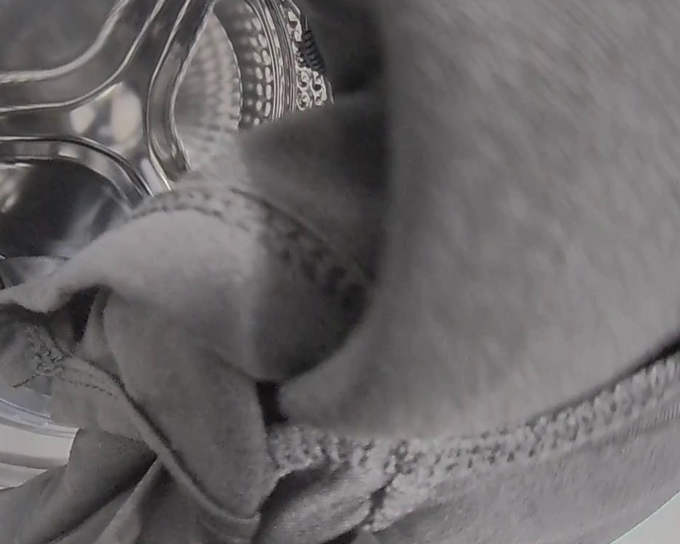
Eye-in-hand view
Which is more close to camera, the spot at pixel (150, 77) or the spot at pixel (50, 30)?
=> The spot at pixel (50, 30)
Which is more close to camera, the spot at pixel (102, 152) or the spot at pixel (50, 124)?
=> The spot at pixel (50, 124)
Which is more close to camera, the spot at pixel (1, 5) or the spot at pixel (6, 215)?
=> The spot at pixel (1, 5)
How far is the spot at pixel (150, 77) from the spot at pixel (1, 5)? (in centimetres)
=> Roughly 19.0 cm
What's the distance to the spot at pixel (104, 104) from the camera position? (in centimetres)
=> Roughly 33.0 cm
